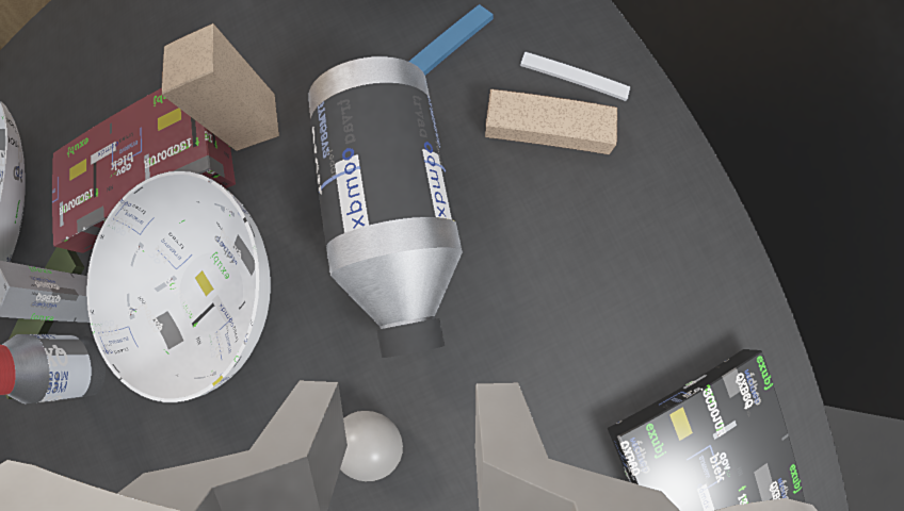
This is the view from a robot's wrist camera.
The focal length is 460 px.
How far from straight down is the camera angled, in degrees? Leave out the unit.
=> 9
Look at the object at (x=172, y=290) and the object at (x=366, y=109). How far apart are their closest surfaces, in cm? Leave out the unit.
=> 3.2
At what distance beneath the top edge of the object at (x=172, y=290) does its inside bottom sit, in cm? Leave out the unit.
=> 4.9
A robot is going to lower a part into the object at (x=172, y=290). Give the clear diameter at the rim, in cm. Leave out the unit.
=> 11.7
